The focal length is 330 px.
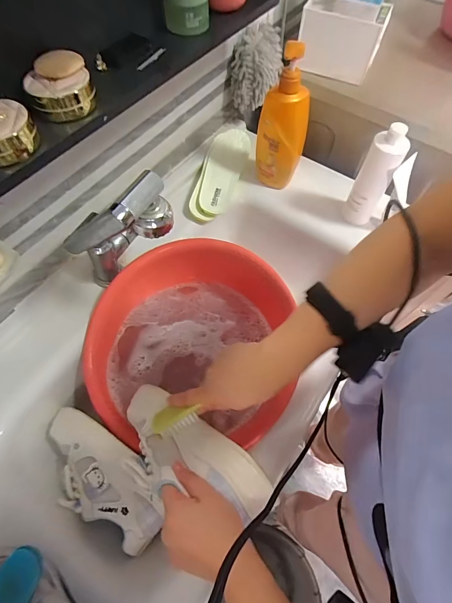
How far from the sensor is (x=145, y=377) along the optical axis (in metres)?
0.579

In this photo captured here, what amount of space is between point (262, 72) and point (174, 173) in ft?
0.901

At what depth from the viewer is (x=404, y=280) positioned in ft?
1.077

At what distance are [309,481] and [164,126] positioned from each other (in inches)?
47.65

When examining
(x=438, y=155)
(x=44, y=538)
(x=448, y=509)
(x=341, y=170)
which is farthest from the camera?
(x=341, y=170)

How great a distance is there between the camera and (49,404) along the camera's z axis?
0.578m

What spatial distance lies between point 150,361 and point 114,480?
0.630ft

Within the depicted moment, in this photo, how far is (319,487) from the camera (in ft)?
3.870

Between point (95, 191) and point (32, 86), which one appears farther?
point (95, 191)

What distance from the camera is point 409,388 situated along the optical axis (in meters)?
0.278

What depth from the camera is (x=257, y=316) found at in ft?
2.083

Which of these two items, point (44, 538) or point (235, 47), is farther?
point (235, 47)

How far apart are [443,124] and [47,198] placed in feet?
2.486

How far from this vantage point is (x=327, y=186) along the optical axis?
74.0cm

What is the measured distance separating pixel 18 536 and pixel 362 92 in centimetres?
96.6

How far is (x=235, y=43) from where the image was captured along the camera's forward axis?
0.661m

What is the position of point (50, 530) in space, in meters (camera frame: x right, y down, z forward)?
(-0.234, 0.305, 0.439)

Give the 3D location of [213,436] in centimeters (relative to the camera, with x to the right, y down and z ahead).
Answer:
(-1.6, 16.6, 40.7)

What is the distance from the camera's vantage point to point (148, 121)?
59.1 cm

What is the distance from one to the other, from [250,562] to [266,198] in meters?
0.641

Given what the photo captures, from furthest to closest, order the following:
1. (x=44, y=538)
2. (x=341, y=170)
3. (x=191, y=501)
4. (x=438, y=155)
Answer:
(x=341, y=170)
(x=438, y=155)
(x=44, y=538)
(x=191, y=501)

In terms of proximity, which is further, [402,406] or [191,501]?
[191,501]

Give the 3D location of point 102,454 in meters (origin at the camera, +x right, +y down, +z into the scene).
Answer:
(-0.183, 0.228, 0.490)
